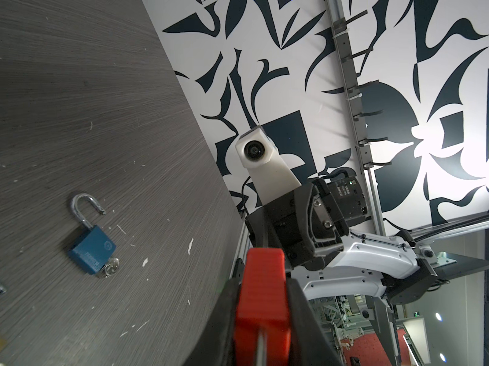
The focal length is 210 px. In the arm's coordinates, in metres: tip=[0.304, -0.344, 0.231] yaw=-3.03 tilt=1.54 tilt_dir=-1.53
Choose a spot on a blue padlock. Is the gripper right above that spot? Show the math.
Blue padlock: at (90, 252)
Going straight down, the gripper lands at: (258, 293)
Gap right in the picture ~ 0.008 m (as if seen from straight overhead; perspective puts the point's pixel left of the landing spot)
Gap up in the picture ~ 0.096 m
Picture right, in the arm's axes = (cos(yaw), sin(yaw)) = (cos(-3.03), sin(-3.03)) = (-0.994, -0.111)
Picture up, in the arm's axes = (-sin(yaw), cos(yaw)) = (0.111, -0.994)
Move = gap right * picture right + gap up * picture up = 0.008 * (-0.994, -0.111) + 0.096 * (0.111, -0.994) = (0.003, -0.096) m
Target = tip + move = (0.304, -0.344) + (0.003, -0.096) = (0.307, -0.440) m
Length of the move = sqrt(0.003**2 + (-0.096)**2) = 0.096 m
Lined up (within 0.02 m)? 0.096 >= 0.02, so no
